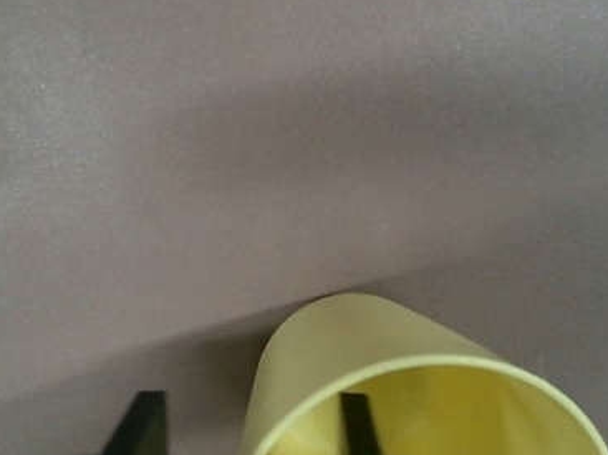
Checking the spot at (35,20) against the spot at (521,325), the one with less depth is the spot at (35,20).
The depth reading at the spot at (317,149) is 0.19 m.
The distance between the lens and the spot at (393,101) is 0.19 m.
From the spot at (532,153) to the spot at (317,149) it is 0.07 m.
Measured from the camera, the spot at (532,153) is 0.20 m away.
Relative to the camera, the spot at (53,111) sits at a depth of 0.18 m.
